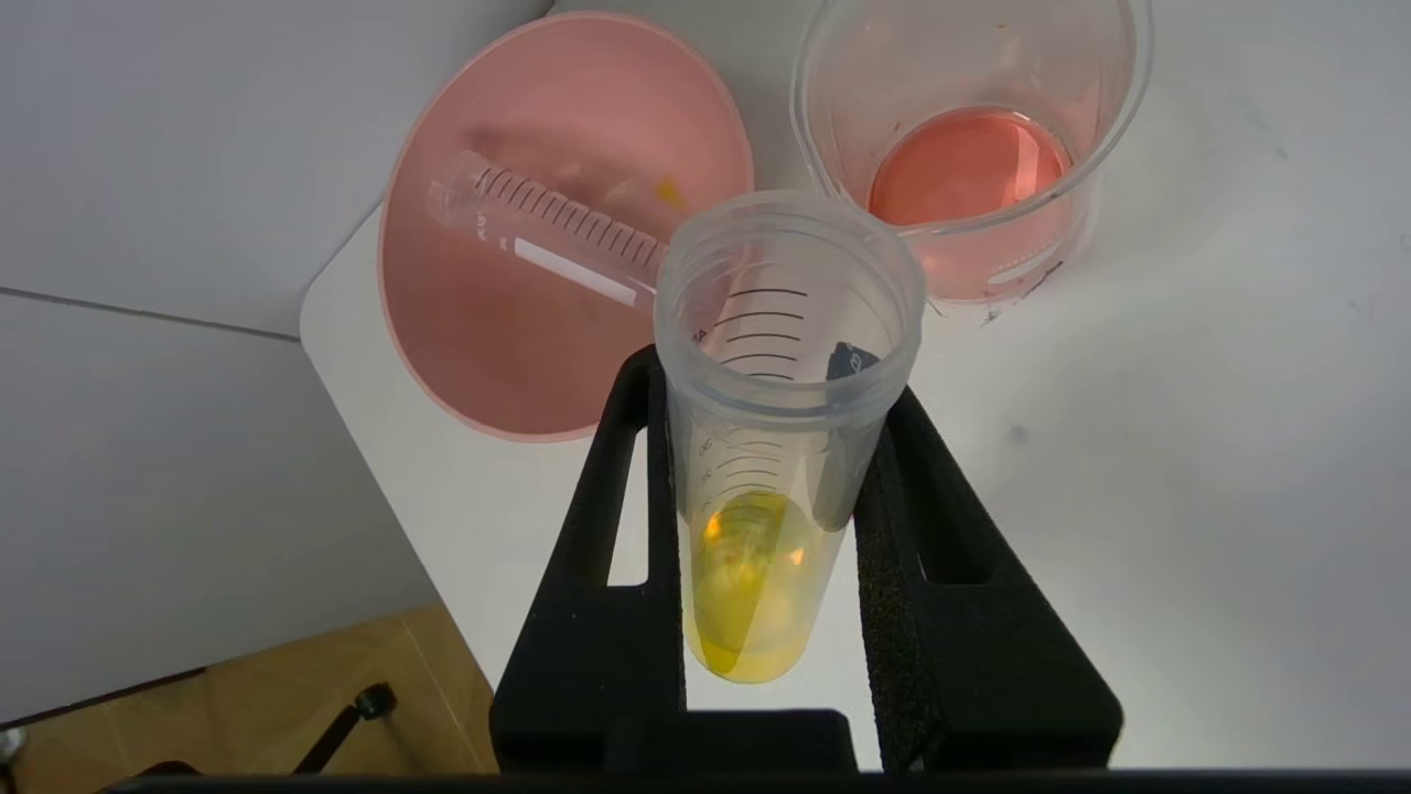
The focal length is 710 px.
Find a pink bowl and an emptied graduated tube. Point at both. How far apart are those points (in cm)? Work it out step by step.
Pink bowl: pixel (590, 103), depth ~ 28.3 cm
Emptied graduated tube: pixel (492, 202), depth ~ 26.6 cm
Difference in the image plane ~ 5.6 cm
Depth difference = 28.3 - 26.6 = 1.7 cm
Distance = sqrt(difference in the image plane**2 + depth difference**2) = sqrt(5.6**2 + 1.7**2) = 5.9 cm
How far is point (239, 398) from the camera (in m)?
0.417
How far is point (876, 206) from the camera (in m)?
0.273
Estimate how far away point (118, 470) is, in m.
0.399
